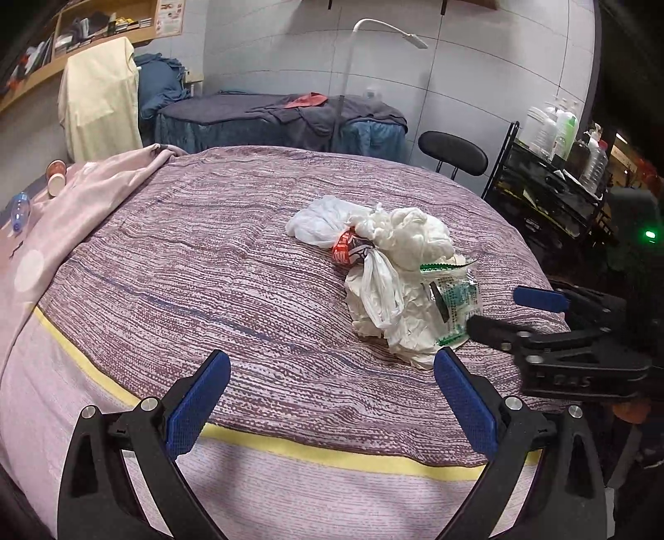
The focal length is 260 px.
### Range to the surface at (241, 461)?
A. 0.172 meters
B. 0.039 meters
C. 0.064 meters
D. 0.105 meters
D

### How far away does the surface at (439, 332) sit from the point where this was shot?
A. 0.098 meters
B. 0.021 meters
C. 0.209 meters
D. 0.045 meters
C

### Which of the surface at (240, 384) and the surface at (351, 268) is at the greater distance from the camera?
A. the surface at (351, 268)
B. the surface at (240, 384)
A

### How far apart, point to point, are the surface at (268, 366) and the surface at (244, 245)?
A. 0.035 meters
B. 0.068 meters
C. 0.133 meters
C

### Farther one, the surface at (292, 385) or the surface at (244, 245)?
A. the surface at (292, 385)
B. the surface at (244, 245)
B

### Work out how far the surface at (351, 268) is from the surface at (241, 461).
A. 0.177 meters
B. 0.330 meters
A

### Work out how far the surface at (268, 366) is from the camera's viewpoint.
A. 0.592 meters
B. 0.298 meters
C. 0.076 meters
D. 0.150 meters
D

